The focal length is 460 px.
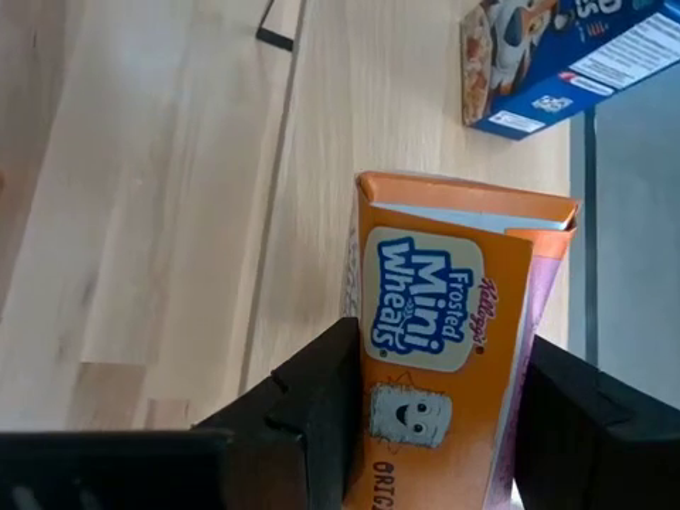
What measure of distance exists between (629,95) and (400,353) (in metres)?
2.519

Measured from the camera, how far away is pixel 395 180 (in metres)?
0.077

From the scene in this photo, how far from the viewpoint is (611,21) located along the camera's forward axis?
0.578 ft

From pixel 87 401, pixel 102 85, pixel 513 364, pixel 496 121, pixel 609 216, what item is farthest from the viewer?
pixel 609 216

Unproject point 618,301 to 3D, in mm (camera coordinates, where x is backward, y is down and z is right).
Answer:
(-1793, 191, 1157)

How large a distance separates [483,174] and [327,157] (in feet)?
0.329

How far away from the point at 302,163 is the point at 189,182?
0.154 metres

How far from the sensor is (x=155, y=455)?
0.037 metres

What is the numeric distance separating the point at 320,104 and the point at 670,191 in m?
2.449

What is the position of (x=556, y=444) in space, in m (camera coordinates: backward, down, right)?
(-0.067, 0.029, 0.033)

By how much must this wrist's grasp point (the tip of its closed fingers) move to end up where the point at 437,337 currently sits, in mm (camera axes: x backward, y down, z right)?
(33, -5, -5)

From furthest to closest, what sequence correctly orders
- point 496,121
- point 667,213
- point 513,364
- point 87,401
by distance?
point 667,213
point 87,401
point 496,121
point 513,364

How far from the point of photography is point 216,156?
14.05 inches

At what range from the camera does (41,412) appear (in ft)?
0.960

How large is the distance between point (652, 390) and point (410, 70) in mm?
2116

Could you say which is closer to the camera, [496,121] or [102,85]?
[496,121]

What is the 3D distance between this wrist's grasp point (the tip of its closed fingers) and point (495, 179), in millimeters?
192

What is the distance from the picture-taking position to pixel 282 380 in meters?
0.074

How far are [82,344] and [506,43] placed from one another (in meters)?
0.310

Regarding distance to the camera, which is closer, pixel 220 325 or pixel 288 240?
pixel 288 240

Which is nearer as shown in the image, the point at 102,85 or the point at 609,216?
the point at 102,85

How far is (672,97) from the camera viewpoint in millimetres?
2201

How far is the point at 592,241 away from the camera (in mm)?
1784

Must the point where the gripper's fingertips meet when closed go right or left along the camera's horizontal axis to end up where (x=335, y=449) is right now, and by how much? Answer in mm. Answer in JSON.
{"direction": "left", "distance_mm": 22}

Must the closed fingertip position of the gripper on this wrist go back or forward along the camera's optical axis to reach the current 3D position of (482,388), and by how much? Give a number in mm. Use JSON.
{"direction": "back", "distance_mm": 33}

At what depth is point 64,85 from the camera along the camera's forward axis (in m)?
0.323

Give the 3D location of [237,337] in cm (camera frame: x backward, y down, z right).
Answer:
(-34.4, 6.1, -7.4)
